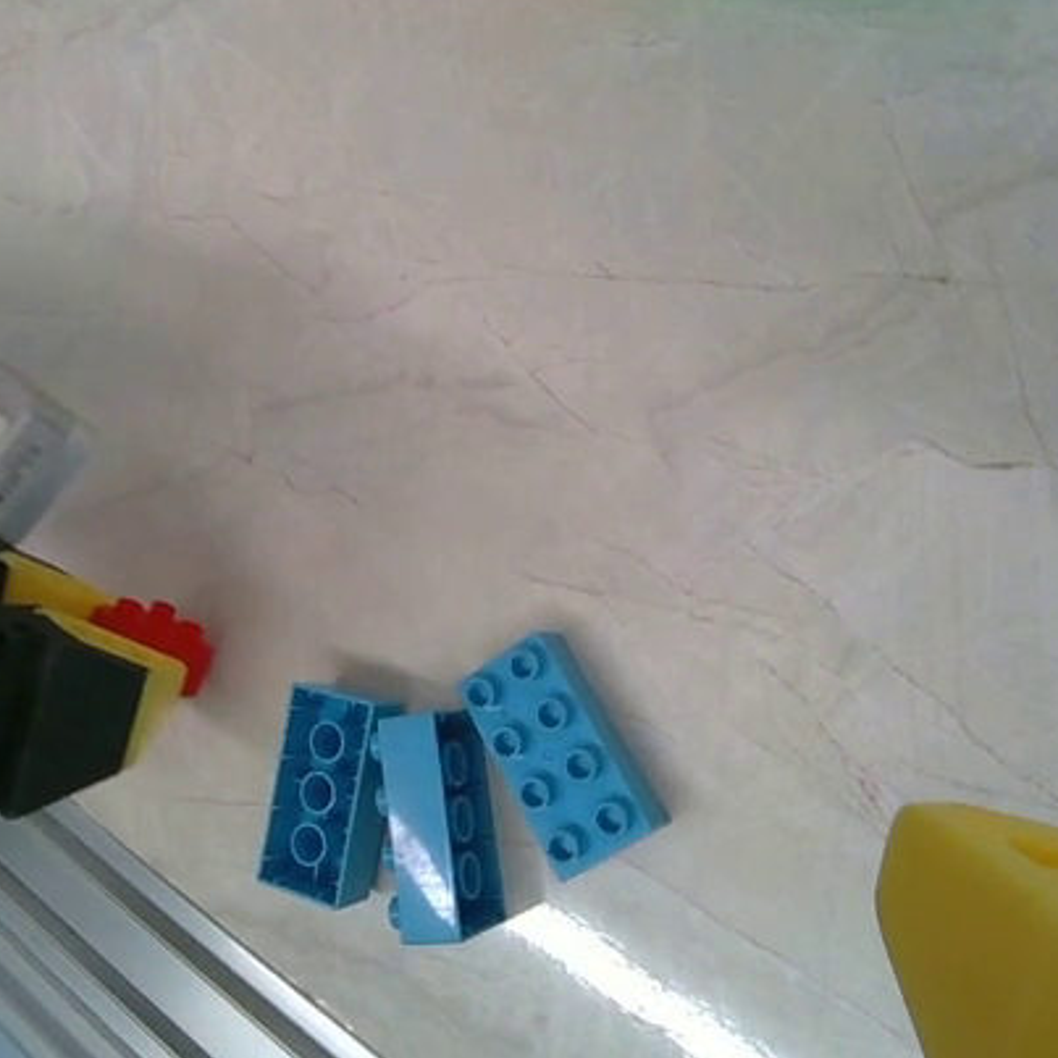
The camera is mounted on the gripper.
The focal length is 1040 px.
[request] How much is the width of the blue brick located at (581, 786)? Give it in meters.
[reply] Somewhere near 0.033 m.
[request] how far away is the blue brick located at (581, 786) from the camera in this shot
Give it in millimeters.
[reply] I'd say 286 mm.
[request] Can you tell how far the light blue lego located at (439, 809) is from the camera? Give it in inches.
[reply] Estimated at 11.5 in.
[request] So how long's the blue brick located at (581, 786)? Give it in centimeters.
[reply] It's 6.1 cm long.
